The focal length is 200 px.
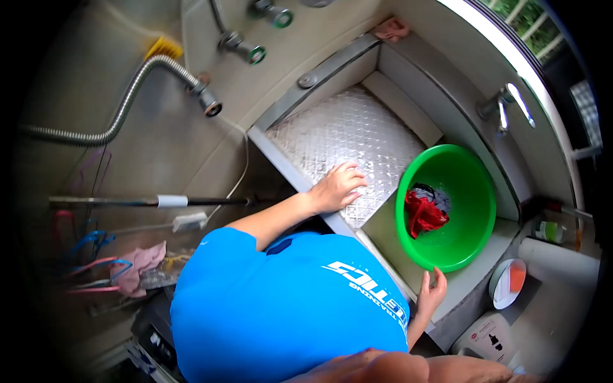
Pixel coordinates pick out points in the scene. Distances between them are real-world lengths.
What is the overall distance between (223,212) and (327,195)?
561 millimetres

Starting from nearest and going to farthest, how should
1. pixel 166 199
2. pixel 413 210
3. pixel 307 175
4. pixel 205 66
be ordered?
pixel 205 66 < pixel 166 199 < pixel 307 175 < pixel 413 210

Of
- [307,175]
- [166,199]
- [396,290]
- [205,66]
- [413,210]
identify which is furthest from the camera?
[413,210]

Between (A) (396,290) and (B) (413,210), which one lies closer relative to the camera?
(A) (396,290)

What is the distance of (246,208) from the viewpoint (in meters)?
0.79

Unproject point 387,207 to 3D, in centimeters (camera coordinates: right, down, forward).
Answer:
(26.5, 3.1, 63.1)

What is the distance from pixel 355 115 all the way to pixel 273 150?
0.28 meters

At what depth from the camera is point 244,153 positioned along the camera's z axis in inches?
22.21

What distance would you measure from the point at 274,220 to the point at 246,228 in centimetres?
5.6

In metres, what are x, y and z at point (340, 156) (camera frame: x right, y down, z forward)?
(0.081, -0.108, 0.496)

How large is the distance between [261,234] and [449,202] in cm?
61.5

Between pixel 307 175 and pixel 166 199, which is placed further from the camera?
pixel 307 175

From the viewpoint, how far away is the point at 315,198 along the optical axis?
397mm

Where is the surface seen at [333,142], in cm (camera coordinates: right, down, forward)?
(6.4, -14.6, 50.6)

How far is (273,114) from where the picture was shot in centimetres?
47.5

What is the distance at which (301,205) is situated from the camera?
393 mm

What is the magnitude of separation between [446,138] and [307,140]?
1.572 ft

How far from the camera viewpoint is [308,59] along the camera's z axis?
40.8 centimetres

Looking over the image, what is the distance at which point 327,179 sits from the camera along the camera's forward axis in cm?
40.7

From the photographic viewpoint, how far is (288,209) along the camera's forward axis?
39.1cm

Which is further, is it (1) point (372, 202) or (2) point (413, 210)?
(2) point (413, 210)

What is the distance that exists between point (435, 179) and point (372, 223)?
275mm

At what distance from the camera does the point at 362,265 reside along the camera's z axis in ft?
0.90
